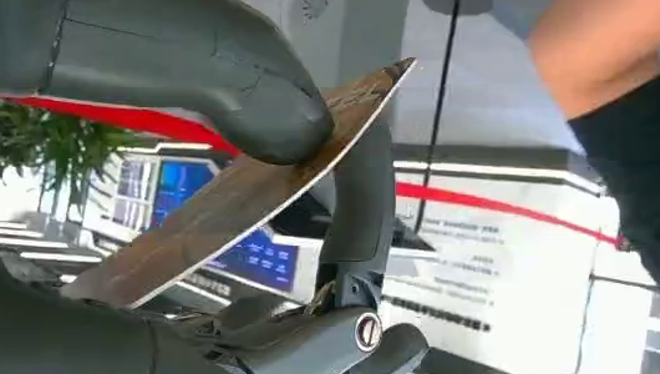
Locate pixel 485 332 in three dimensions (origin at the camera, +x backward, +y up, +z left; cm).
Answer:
(-526.5, -142.5, -151.3)

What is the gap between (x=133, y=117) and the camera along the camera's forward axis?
110.0 centimetres

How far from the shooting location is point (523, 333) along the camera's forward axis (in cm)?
500.9

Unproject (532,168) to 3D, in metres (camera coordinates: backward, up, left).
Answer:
(-5.308, 0.172, -1.960)

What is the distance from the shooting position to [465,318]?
17.711 ft

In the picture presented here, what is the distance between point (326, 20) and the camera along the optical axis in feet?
3.95

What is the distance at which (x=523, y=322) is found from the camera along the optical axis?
501.5cm

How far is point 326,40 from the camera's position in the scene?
1.19m

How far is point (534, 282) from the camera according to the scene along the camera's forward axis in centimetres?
496.7

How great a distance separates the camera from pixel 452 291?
5511mm

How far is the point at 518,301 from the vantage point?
505.9 centimetres

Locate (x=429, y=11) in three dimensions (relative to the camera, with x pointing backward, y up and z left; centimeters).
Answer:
(-250.5, 79.6, -44.8)
